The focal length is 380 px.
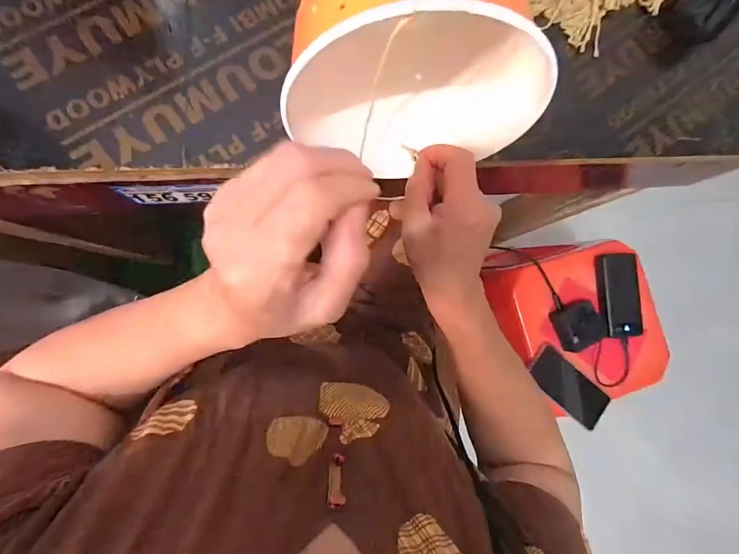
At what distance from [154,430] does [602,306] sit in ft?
2.523

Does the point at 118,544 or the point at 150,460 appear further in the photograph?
the point at 150,460

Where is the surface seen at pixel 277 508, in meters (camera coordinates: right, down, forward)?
(-0.051, 0.129, 0.212)

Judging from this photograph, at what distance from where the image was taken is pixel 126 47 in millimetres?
295

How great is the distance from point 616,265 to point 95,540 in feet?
2.690

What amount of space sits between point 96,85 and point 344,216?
260mm

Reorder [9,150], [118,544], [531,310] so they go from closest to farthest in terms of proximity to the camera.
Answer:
1. [118,544]
2. [9,150]
3. [531,310]

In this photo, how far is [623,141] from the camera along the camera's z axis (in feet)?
1.181

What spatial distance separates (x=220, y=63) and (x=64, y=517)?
314mm

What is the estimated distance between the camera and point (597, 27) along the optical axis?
1.177 feet

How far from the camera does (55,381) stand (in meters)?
0.268

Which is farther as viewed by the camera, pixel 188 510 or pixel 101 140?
pixel 101 140

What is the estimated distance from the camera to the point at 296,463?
24.5 centimetres

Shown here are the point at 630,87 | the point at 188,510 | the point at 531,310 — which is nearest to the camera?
the point at 188,510

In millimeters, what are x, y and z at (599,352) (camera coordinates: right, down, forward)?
(433, 143, 718)

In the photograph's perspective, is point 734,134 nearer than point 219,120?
No

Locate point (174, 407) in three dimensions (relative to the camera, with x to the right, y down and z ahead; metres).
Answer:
(-0.132, 0.088, 0.257)

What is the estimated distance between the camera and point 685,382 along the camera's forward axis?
158.6 centimetres

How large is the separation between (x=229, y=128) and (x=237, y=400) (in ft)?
0.686

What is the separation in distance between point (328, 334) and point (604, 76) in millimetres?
375

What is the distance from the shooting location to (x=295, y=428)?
0.885 feet

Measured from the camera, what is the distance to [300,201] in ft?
0.526

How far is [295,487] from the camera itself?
0.745ft
